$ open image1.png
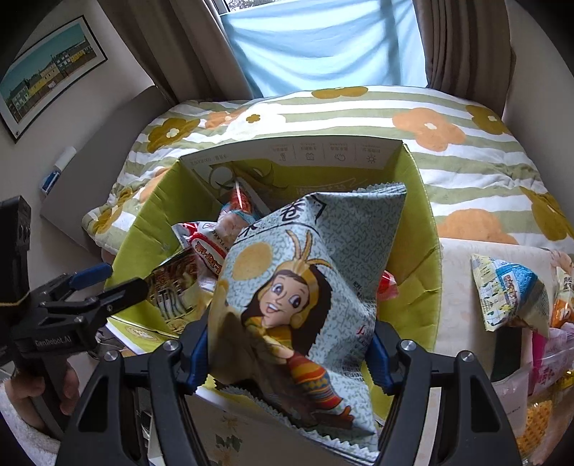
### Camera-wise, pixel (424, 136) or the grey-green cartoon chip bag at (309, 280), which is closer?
The grey-green cartoon chip bag at (309, 280) is the nearer one.

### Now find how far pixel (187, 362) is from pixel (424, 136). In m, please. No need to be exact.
Close to 0.85 meters.

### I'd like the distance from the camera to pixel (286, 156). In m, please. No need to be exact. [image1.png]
0.24 meters or so.

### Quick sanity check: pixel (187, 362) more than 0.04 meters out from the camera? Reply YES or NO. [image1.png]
YES

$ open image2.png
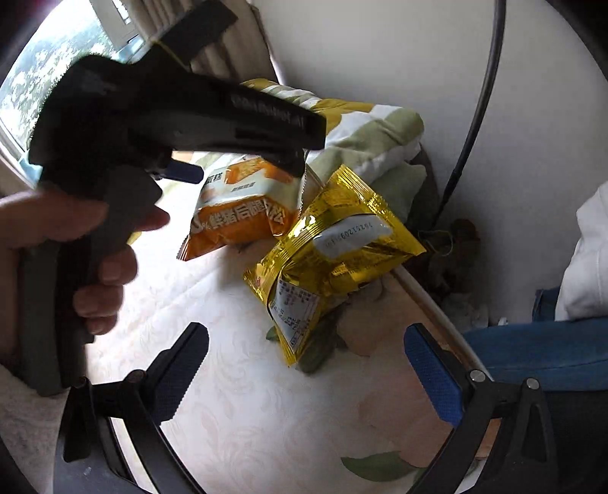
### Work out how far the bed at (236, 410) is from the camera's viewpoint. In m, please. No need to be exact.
About 0.15 meters.

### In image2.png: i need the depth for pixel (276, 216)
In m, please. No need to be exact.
Close to 0.16 meters.

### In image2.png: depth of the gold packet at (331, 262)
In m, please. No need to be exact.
It's 0.13 meters away.

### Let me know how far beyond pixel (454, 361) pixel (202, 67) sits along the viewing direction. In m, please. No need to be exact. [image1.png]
Just about 0.91 meters.

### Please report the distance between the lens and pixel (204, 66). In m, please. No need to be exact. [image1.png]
Roughly 0.96 meters.

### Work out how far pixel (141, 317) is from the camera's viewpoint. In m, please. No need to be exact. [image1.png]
Its depth is about 0.22 meters.

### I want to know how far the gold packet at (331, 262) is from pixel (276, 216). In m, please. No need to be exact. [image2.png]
About 0.06 meters apart.

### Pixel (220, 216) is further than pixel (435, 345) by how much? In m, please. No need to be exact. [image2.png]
0.09 meters more distance.

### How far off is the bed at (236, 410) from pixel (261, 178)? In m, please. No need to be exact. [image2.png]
My estimate is 0.18 meters.

